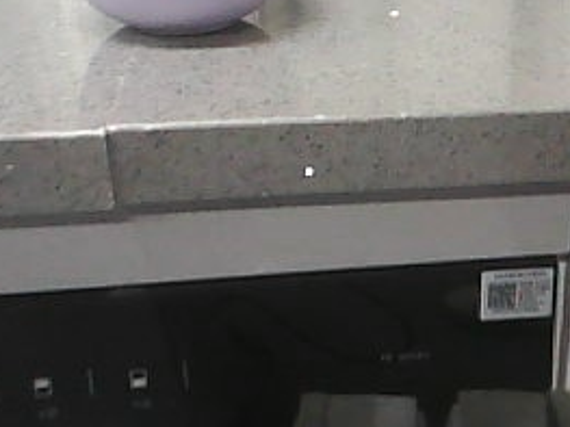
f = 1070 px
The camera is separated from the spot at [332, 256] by 549 mm.
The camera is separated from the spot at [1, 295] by 558 mm.
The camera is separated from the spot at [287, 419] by 592 mm.
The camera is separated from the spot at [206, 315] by 564 mm.
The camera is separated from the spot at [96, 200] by 517 mm.
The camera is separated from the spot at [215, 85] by 549 mm.
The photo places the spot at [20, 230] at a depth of 534 mm.
